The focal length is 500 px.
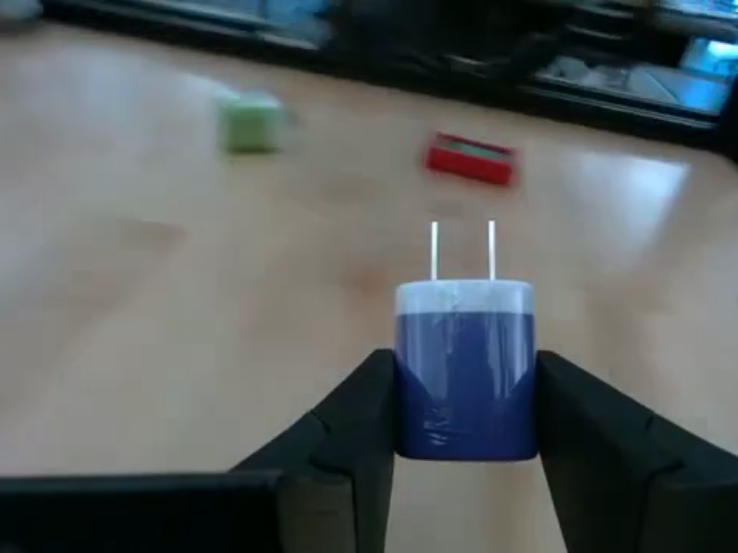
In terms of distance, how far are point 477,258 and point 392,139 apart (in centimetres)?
14.9

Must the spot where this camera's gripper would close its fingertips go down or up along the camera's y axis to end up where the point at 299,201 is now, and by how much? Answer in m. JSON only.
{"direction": "up", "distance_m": 0.060}

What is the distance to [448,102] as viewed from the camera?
17.63 inches

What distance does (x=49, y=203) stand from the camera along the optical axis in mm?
243

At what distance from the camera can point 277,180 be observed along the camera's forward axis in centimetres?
28.8

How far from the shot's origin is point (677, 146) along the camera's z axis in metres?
0.439

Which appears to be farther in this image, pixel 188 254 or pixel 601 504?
pixel 188 254

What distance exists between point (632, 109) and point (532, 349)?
44.2 centimetres

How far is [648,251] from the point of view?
274mm

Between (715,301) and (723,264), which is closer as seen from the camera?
(715,301)

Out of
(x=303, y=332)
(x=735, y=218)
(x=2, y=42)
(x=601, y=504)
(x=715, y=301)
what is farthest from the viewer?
(x=2, y=42)

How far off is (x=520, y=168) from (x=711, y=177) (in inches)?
7.21

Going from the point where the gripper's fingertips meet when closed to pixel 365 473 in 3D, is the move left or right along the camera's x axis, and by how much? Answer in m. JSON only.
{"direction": "left", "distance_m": 0.021}

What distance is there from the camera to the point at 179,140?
0.312 metres

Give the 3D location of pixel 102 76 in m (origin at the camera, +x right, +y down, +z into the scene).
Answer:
(-0.195, -0.147, 0.385)

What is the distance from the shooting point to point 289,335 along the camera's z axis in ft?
0.624

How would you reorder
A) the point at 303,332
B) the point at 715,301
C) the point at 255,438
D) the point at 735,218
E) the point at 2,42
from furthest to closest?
1. the point at 2,42
2. the point at 735,218
3. the point at 715,301
4. the point at 303,332
5. the point at 255,438

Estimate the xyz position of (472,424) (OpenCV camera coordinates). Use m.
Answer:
(0.019, 0.026, 0.087)

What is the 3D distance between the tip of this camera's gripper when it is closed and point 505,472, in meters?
0.063

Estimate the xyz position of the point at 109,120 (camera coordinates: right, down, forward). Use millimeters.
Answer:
(-160, -97, 324)

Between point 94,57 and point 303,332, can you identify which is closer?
point 303,332

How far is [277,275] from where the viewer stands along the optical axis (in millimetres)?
218

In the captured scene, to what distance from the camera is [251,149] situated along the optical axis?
1.033 ft

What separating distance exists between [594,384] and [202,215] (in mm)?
210

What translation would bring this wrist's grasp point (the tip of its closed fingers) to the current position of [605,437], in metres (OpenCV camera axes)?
(0.013, 0.002, -0.041)

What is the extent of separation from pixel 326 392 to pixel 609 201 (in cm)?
25.0

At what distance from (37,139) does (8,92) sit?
0.077 meters
